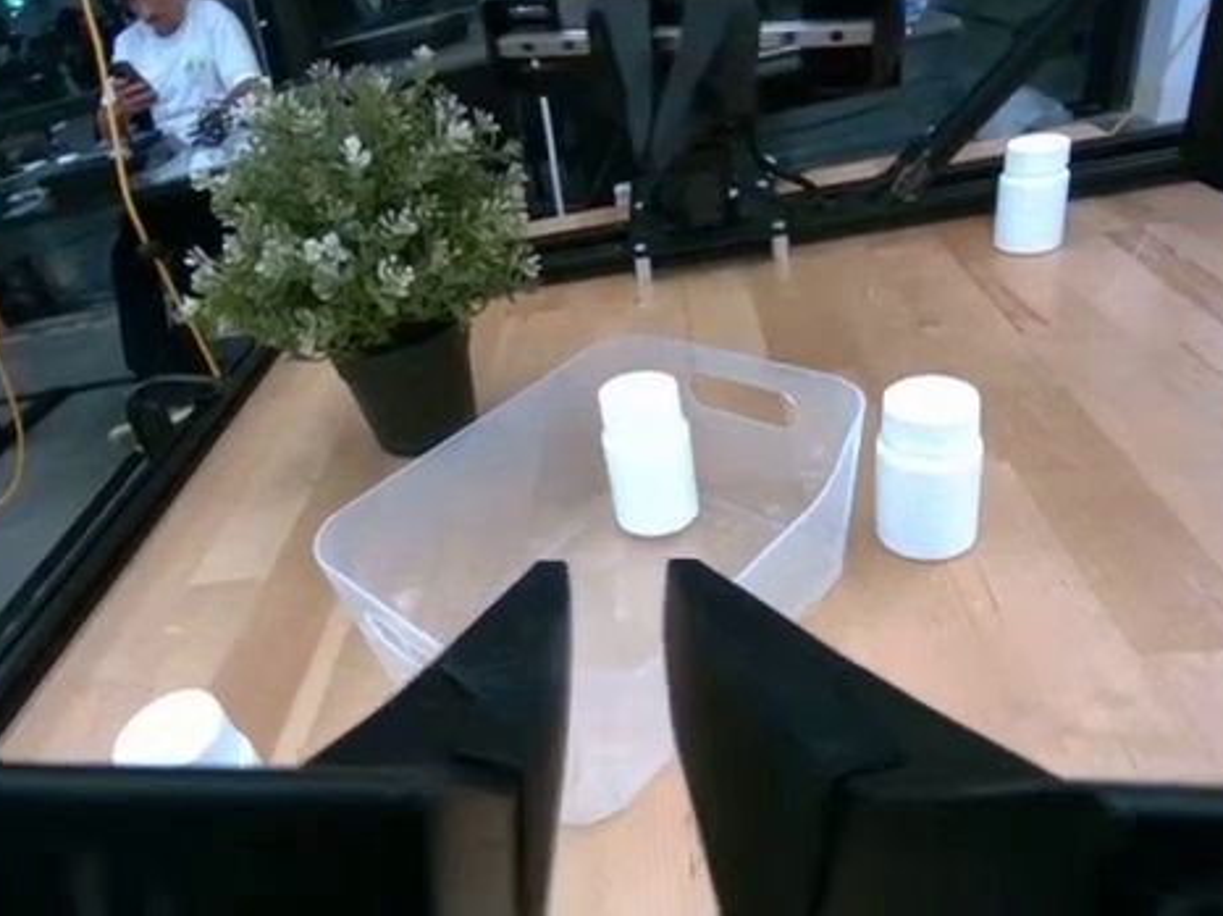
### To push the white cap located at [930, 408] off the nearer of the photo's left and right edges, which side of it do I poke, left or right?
left

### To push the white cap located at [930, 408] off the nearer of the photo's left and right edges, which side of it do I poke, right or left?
left

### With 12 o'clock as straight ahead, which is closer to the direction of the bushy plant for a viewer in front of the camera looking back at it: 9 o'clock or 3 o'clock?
3 o'clock

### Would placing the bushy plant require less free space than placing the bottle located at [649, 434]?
no

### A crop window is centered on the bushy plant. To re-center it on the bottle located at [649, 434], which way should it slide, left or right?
right

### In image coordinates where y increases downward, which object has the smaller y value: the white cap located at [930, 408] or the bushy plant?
the bushy plant

